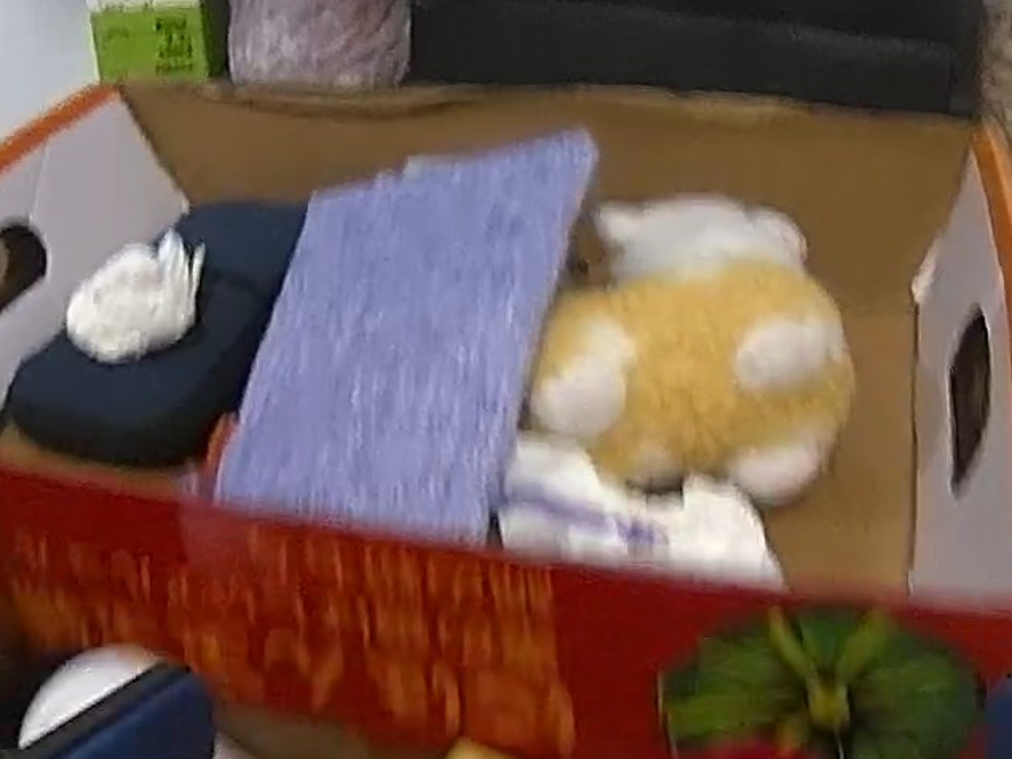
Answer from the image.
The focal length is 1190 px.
To start with the rightmost of the two items in the image, which should the arm pick up, the crumpled white tissue or the white pouch? Answer in JSON. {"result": "the white pouch"}
Suppose I mirror this picture across its horizontal axis. Would the crumpled white tissue then appear on the right or left? Answer in JSON. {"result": "left"}
Does dragging the yellow-and-white plush toy rightward take it away from the middle of the image? Answer in JSON. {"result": "yes"}
